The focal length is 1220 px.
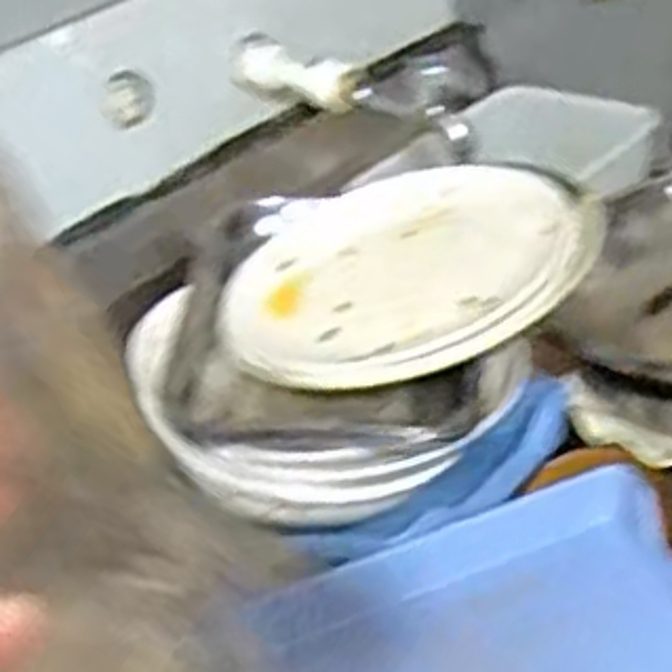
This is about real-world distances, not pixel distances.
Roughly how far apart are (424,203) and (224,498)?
1.028ft

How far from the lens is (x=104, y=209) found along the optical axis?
106.6cm

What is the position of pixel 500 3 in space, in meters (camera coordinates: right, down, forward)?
(0.180, -0.362, 1.330)

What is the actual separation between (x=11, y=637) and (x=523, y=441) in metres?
0.599

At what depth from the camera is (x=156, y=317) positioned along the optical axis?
949 millimetres

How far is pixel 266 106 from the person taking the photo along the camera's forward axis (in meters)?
1.217

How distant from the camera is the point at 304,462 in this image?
83.9cm

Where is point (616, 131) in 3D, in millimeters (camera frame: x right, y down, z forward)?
(277, -202, 1189)

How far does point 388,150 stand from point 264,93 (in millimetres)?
133

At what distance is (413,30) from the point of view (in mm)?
1343

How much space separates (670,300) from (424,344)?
25.7cm

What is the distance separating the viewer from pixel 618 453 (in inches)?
31.38

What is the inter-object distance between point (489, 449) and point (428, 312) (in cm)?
11.2

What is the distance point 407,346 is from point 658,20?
1.795 feet

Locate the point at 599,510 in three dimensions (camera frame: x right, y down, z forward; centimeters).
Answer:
(16.8, 11.2, 76.4)

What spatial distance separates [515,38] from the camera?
1335 millimetres

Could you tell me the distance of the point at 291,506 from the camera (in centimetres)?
84.8

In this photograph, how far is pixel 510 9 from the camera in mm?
1322
